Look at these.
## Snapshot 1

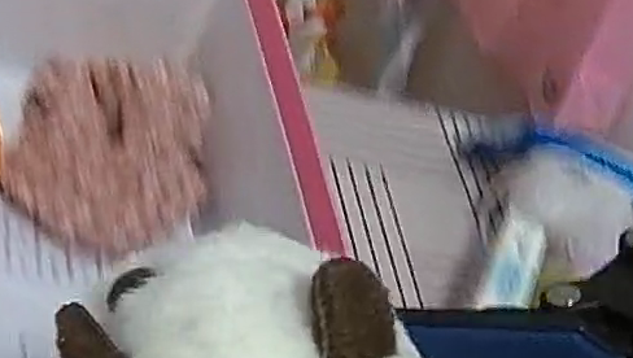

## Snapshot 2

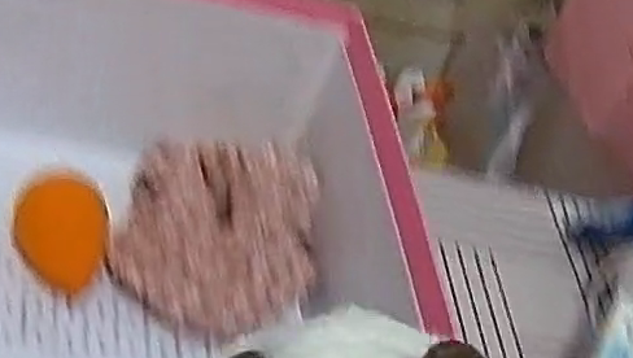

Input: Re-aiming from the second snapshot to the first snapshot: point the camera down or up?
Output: down
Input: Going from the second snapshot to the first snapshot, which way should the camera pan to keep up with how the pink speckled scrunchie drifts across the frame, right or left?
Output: left
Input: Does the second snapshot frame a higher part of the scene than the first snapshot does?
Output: yes
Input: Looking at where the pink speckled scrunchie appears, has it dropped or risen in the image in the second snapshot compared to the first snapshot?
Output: dropped
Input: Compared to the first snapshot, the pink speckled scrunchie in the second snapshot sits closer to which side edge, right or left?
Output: right
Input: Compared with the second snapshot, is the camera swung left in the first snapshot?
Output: no
